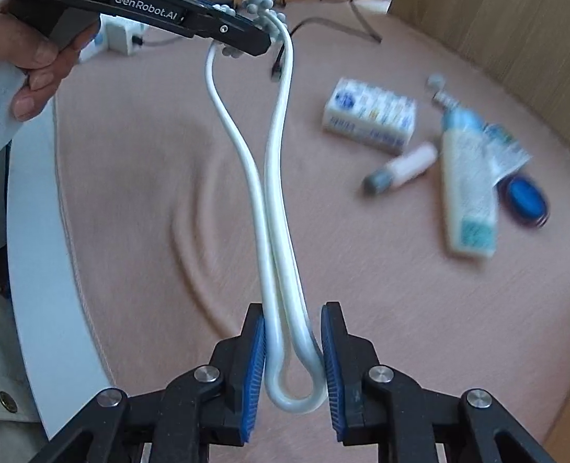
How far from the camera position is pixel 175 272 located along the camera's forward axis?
7.45 inches

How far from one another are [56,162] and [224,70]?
199mm

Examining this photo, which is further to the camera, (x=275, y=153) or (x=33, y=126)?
(x=33, y=126)

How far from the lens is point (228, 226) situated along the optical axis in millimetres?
210

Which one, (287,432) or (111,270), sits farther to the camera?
(111,270)

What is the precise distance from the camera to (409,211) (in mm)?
229

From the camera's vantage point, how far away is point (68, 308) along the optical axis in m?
0.17

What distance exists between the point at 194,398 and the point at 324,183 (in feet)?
0.63

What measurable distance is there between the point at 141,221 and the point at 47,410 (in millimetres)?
144

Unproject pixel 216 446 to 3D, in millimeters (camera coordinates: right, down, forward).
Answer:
(-36, 110, 137)

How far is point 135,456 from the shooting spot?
58mm

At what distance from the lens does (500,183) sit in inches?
9.95

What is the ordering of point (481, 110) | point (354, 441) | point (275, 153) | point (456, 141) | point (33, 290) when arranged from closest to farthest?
point (354, 441) → point (275, 153) → point (33, 290) → point (456, 141) → point (481, 110)

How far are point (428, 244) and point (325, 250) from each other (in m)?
0.08

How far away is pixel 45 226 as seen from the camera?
7.81 inches

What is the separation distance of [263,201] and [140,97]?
25.0cm

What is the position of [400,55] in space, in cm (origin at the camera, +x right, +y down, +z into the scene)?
(16.2, -24.8, 38.6)

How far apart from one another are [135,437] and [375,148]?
263 millimetres

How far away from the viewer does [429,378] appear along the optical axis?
0.532 feet

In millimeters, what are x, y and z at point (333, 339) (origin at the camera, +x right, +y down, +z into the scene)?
(15, 33, 94)

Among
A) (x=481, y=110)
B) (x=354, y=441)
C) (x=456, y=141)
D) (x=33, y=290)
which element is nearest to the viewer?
(x=354, y=441)

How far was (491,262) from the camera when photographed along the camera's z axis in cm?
20.9

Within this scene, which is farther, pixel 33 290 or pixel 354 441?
pixel 33 290
